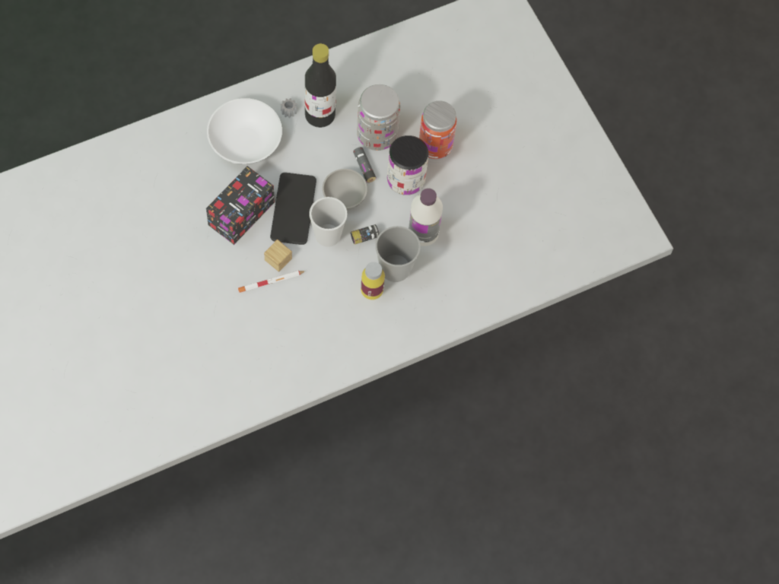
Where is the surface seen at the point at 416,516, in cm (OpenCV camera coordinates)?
(6.0, 49.8, 375.4)

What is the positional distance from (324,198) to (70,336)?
531 millimetres

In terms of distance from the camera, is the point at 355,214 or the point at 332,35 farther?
the point at 332,35

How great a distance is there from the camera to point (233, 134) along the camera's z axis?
10.775 ft

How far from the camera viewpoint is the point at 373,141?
3.248 meters

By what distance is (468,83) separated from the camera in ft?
11.018

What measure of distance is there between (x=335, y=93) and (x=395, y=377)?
0.887 metres

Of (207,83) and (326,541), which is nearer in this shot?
(326,541)

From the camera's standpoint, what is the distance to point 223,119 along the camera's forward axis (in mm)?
3276

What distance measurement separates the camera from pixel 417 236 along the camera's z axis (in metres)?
3.176

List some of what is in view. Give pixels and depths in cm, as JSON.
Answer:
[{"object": "can", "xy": [407, 165], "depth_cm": 315.2}, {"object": "cup", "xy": [328, 220], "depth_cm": 320.3}]

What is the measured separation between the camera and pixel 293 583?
12.074 feet

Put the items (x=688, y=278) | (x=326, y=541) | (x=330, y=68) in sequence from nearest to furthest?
(x=330, y=68)
(x=326, y=541)
(x=688, y=278)

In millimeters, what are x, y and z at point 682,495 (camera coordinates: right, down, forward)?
(656, 457, 3800)

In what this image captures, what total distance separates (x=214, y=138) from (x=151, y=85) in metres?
0.975

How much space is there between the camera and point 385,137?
3237mm

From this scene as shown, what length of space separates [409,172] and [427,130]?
3.73 inches

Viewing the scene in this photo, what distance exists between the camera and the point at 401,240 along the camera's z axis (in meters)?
3.150
